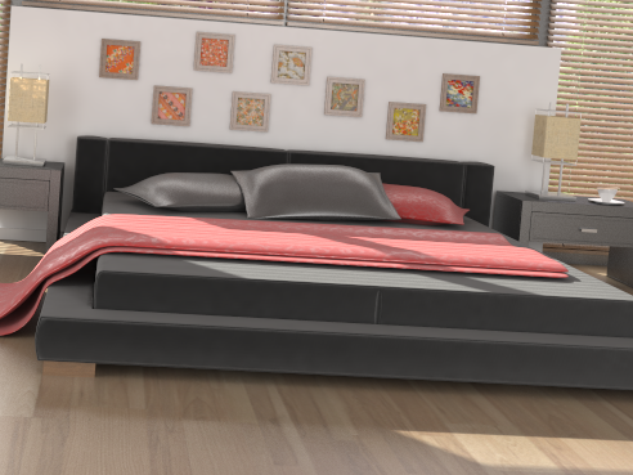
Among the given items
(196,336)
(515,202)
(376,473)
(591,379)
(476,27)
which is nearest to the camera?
(376,473)

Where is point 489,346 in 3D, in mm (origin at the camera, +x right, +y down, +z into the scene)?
(543, 341, 3716)

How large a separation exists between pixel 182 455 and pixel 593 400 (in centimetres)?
153

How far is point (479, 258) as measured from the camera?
425 cm

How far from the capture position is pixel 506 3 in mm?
6403

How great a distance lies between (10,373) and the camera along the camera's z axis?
3485 mm

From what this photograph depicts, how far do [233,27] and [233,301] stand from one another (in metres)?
2.49

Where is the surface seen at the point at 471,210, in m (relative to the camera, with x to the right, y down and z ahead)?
(0.80, -0.14, 6.01)

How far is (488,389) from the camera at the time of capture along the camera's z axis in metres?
3.85

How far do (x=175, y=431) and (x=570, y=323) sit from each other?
1479 millimetres

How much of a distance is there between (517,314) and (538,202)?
2.01 meters

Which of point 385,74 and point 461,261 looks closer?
point 461,261

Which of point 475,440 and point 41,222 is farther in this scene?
point 41,222

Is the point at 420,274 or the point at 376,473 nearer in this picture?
the point at 376,473

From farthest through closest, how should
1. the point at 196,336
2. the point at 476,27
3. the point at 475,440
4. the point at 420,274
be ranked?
1. the point at 476,27
2. the point at 420,274
3. the point at 196,336
4. the point at 475,440

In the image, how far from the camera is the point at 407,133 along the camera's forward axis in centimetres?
607

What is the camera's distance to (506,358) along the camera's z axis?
3725 mm

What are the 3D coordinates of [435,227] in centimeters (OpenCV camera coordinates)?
(55, -5, 537)

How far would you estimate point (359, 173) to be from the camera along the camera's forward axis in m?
5.40

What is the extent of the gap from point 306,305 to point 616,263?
2.96 metres

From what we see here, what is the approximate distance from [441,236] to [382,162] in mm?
1136

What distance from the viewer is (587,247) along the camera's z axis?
262 inches

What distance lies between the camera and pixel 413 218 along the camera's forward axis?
5.36 metres
